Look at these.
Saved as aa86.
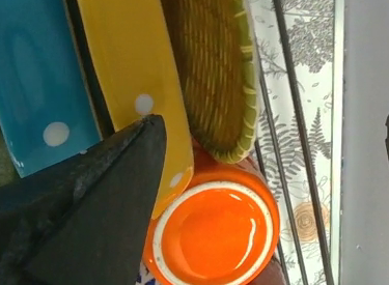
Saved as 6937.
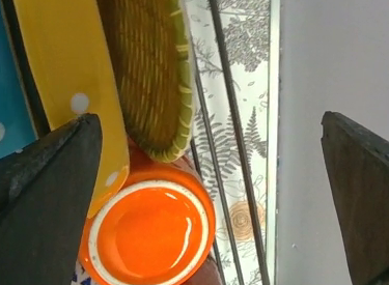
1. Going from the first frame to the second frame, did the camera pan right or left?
right
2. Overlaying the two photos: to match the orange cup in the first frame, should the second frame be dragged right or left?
right
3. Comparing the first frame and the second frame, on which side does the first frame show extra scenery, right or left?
left
